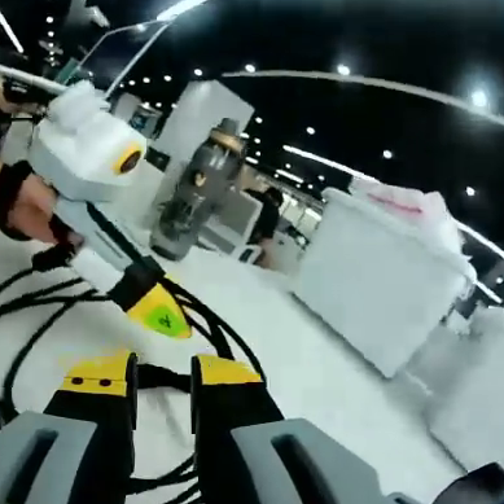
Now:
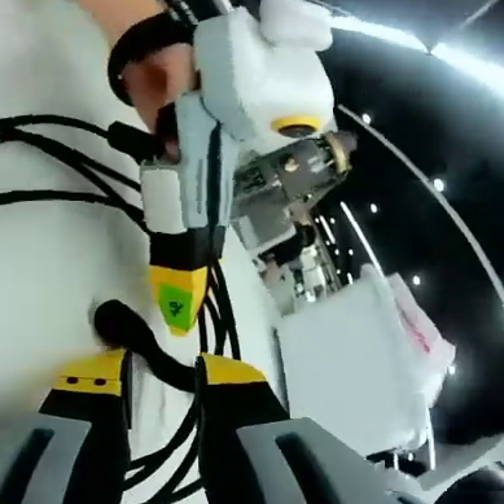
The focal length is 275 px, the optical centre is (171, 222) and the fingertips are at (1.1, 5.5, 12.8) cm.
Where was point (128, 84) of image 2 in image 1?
[19, 226]
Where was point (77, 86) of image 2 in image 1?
out of view
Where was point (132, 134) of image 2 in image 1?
[47, 253]
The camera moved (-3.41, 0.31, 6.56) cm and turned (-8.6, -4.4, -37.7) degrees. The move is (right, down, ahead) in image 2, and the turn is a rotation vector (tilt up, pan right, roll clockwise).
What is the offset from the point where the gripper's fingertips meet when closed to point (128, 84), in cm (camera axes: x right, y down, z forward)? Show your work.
Same point in image 1: (19, 226)
Lens distortion: too large to triangulate
Depth ≈ 14.5 cm
Right of the camera ≈ -2.5 cm
Down from the camera ≈ -8.1 cm
From the fingertips = (right, down, depth) - fingertips = (-2.5, -8.1, 14.5) - (1.1, 5.5, 12.8) = (-3.6, -13.6, 1.7) cm
Between the fingers? no
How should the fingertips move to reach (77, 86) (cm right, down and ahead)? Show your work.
Same point in image 1: out of view, so can't triangulate
Depth ≈ 18.8 cm
Right of the camera ≈ -7.4 cm
Down from the camera ≈ -10.7 cm
From the fingertips = (right, down, depth) - fingertips = (-7.4, -10.7, 18.8) - (1.1, 5.5, 12.8) = (-8.5, -16.2, 6.0) cm
Between the fingers? no
